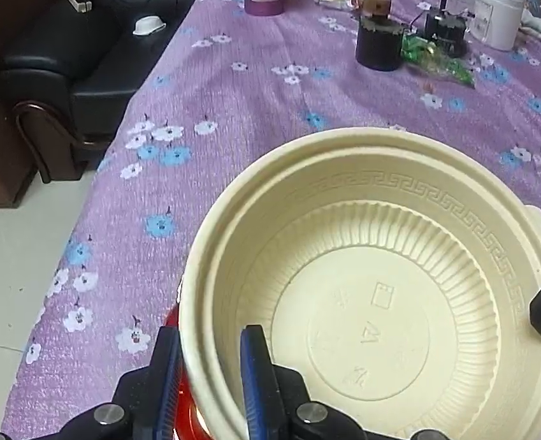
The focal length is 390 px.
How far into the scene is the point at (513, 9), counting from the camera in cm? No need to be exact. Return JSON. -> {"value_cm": 47}
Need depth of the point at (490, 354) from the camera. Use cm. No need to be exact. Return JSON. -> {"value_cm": 14}
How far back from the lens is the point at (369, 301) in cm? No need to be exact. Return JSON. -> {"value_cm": 17}
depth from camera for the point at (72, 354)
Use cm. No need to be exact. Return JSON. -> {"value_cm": 22}
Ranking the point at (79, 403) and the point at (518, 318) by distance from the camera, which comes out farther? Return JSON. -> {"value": "point at (79, 403)"}
